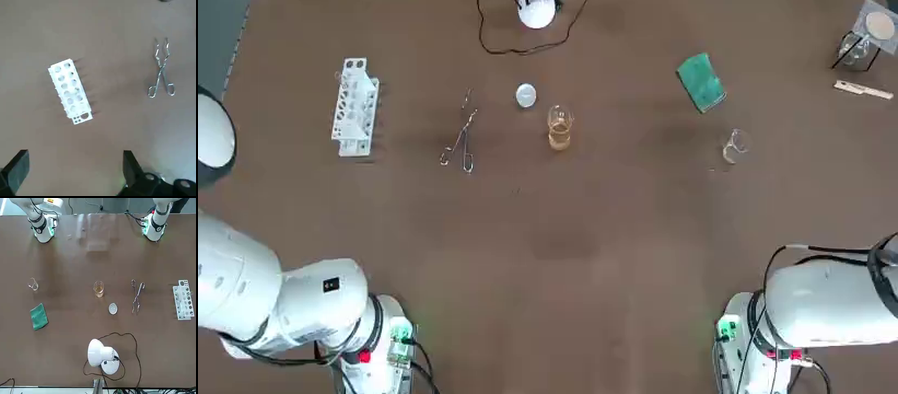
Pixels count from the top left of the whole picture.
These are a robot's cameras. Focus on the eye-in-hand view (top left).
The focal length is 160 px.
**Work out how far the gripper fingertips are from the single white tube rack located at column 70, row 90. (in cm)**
40.1 centimetres

